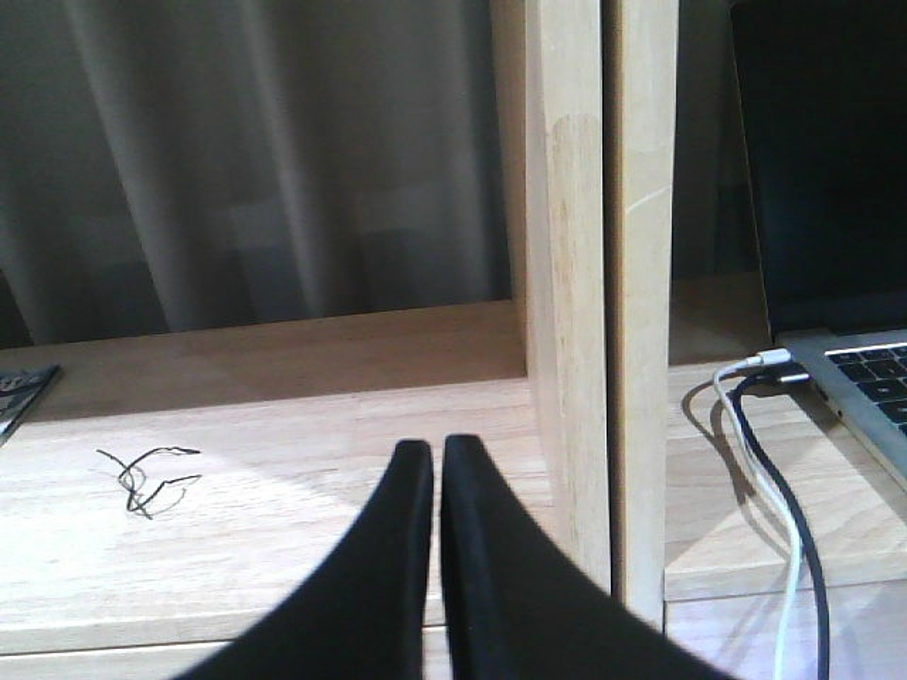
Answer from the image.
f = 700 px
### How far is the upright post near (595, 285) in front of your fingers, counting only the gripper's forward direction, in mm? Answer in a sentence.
The forward offset of the upright post near (595, 285) from the gripper's fingertips along the gripper's axis is 126 mm.

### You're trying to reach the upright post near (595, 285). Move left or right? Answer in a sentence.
To center on the upright post near (595, 285), the arm must translate right.

